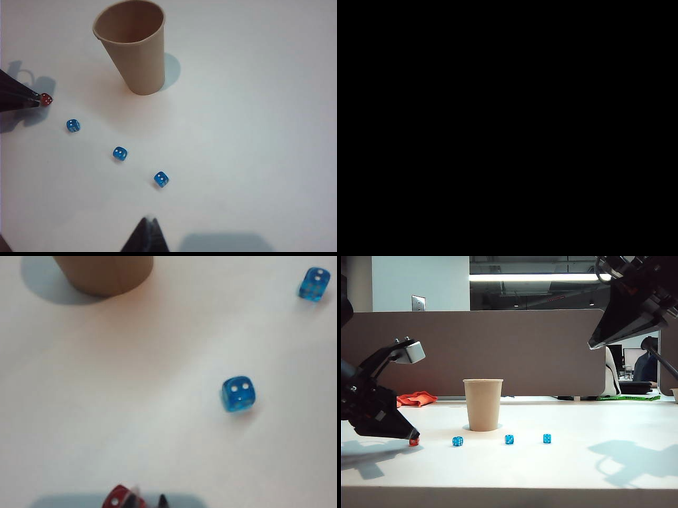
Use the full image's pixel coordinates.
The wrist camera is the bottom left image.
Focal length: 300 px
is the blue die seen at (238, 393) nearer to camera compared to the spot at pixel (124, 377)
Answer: yes
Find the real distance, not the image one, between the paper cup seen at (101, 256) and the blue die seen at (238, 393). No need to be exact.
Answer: 88 mm
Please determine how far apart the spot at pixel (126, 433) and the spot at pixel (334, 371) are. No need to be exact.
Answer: 97 mm
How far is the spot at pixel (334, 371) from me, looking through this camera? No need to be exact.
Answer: 136 mm
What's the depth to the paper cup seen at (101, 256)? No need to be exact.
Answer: 141 mm
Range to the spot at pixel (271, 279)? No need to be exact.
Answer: 164 mm
